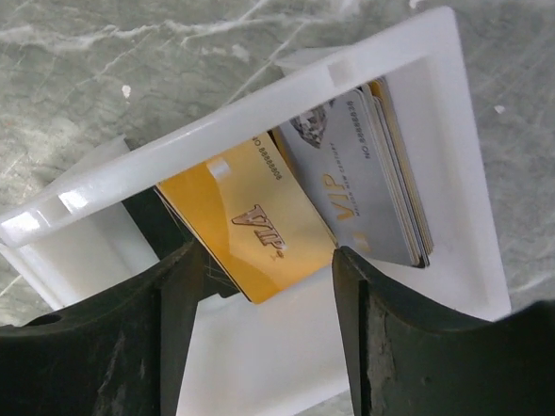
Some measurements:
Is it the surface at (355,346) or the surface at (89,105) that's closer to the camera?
The surface at (355,346)
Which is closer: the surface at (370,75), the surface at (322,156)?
The surface at (370,75)
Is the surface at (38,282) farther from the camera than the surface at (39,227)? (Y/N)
Y
